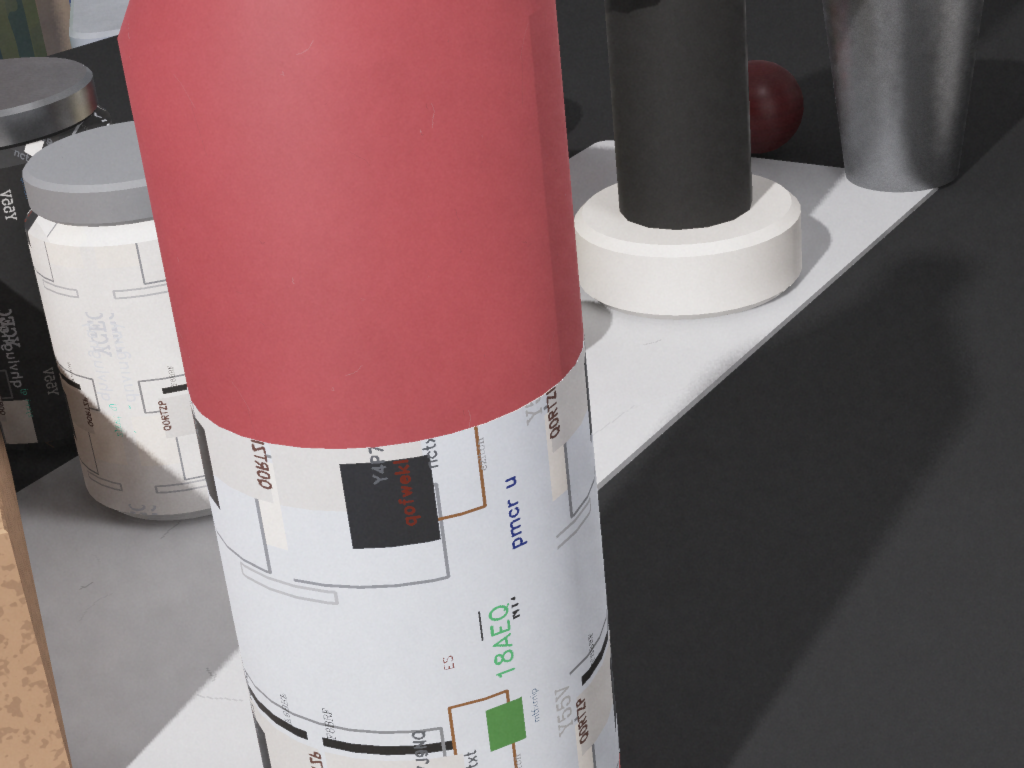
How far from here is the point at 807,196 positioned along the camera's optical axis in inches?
33.98

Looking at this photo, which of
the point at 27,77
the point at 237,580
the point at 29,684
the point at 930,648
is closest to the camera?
the point at 237,580

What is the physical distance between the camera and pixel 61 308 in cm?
59.7

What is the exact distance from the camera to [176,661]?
0.549 m

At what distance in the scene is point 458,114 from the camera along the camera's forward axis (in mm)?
319

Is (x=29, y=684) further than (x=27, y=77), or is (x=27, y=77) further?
(x=27, y=77)

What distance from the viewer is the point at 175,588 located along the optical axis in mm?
589

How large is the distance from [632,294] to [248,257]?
1.408 ft

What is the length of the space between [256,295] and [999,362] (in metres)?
0.431

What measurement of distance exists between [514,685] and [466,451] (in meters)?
0.060

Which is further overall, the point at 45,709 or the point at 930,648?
the point at 930,648

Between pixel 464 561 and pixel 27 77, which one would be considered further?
pixel 27 77

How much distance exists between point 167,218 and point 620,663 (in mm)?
246

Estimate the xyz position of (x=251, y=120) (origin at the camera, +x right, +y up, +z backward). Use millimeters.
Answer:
(-48, 48, -314)

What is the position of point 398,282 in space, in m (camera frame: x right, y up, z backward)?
(-0.022, 0.019, -0.327)

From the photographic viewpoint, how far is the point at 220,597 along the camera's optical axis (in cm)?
58.1

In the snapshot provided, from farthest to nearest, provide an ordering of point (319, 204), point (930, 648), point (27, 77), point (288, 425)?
point (27, 77)
point (930, 648)
point (288, 425)
point (319, 204)

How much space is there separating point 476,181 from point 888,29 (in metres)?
0.535

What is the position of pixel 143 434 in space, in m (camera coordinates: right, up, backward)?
(-0.131, -0.018, -0.609)

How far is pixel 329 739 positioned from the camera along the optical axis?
379mm

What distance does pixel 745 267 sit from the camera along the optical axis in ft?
2.410

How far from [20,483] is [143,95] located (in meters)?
0.378

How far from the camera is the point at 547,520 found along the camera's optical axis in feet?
1.201
